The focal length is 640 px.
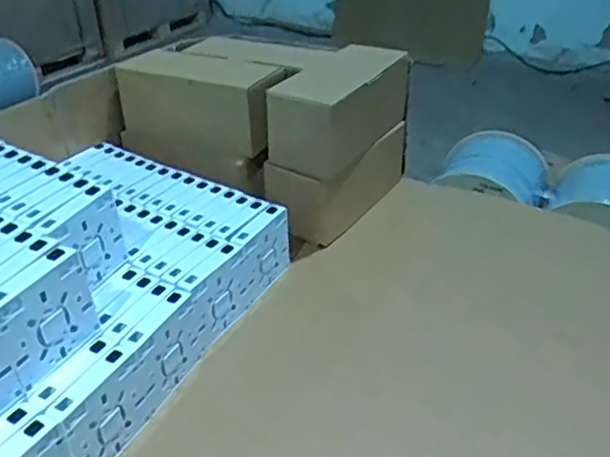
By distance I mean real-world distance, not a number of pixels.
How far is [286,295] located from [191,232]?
0.478 ft

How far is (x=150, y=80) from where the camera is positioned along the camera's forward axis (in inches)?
32.66

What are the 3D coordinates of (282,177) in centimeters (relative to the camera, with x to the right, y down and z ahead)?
(-2.9, -6.4, 79.4)

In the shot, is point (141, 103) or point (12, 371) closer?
point (12, 371)

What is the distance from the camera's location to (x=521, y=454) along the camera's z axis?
1.765 feet

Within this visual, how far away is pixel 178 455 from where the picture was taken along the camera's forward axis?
595 mm

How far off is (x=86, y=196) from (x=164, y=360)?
0.17 meters

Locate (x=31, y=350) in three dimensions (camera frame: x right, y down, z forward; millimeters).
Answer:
(-215, 96, 500)

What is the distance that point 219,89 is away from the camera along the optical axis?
30.83 inches

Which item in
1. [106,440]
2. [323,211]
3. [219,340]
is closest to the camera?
[106,440]

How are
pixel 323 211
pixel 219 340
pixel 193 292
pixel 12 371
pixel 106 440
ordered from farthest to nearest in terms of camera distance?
pixel 323 211, pixel 219 340, pixel 193 292, pixel 106 440, pixel 12 371

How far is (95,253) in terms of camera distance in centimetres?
60.9

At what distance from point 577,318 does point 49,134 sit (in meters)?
0.80

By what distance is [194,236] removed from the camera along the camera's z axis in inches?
27.28

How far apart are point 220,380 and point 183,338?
0.08m

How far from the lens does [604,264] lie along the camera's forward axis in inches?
34.69

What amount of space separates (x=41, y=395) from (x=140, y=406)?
0.307 feet

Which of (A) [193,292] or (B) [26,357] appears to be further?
(A) [193,292]

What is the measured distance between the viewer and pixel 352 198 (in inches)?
32.69

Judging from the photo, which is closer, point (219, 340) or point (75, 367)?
point (75, 367)

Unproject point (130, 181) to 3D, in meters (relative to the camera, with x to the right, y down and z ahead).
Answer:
(-0.217, -0.059, 0.791)

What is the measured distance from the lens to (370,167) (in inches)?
33.71

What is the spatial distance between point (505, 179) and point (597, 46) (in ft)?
2.87
